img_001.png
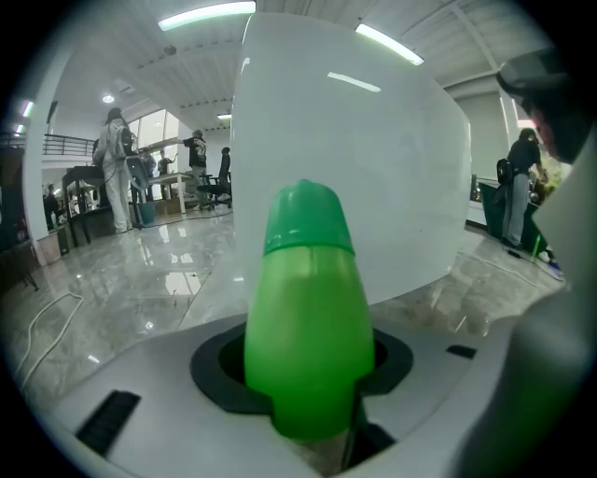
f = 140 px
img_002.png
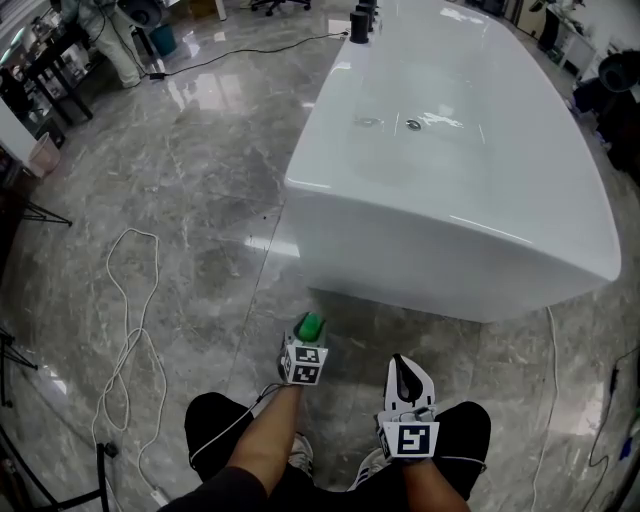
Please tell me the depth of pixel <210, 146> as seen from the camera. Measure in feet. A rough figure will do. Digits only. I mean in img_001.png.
14
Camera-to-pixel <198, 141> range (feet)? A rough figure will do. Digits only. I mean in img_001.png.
7
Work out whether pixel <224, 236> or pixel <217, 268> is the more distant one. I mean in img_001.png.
pixel <224, 236>
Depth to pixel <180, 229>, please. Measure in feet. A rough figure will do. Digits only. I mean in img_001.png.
3
